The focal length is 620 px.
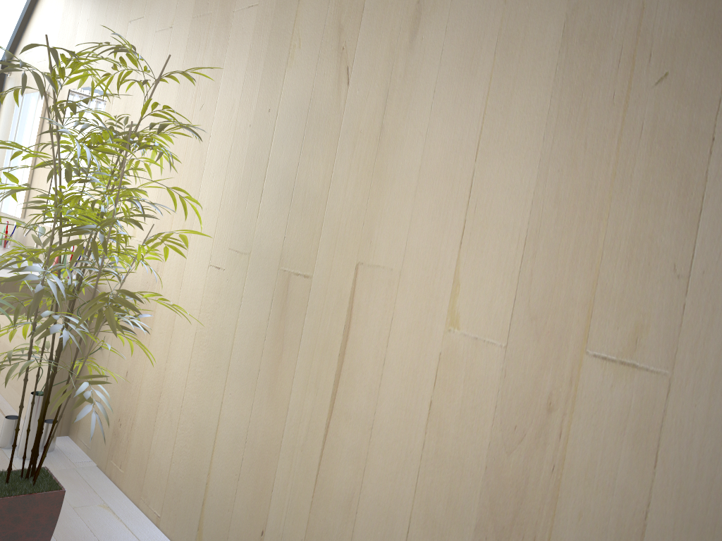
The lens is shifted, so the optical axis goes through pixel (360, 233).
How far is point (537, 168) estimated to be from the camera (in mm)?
1470

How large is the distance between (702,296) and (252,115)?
1694mm

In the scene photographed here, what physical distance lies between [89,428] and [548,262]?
2.49 meters

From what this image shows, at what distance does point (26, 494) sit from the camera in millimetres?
1939

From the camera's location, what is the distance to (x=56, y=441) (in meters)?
3.06

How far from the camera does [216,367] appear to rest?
2.30 metres

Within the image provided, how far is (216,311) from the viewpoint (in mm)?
2352

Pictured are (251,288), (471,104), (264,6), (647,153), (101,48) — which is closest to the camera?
(647,153)

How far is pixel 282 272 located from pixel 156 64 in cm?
154

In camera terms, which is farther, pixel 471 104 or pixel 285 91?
pixel 285 91

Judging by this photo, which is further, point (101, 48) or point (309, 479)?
point (101, 48)

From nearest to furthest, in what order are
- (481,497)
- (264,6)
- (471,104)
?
(481,497), (471,104), (264,6)

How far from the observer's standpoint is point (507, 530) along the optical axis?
1390 millimetres

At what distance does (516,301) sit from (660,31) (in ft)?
2.16

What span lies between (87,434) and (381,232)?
206cm

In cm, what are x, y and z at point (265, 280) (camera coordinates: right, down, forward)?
(-33, 17, 216)

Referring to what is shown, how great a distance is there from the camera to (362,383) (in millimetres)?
1767

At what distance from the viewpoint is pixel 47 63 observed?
4312 millimetres

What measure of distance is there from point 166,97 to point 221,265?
1007mm

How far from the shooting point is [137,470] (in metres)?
2.60

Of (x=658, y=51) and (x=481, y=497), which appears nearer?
(x=658, y=51)

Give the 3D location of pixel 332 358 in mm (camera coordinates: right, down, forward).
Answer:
(-86, 375, 1869)

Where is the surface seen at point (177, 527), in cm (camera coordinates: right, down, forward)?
(-68, 110, 233)
